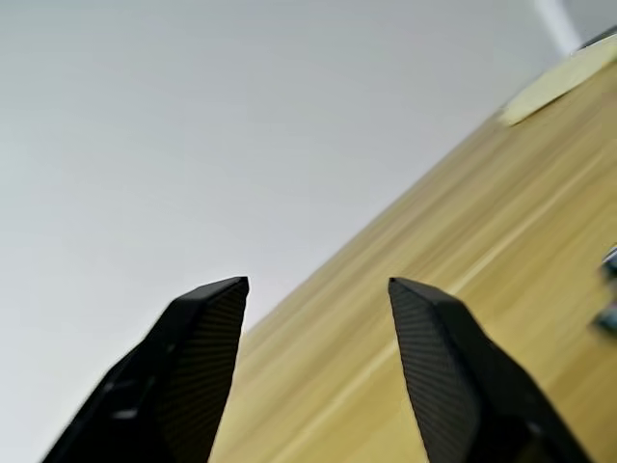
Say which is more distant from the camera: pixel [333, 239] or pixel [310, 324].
Pixel [333, 239]
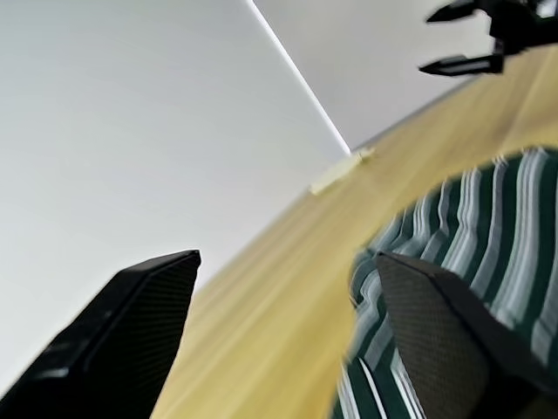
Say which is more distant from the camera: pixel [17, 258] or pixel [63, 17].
Pixel [63, 17]
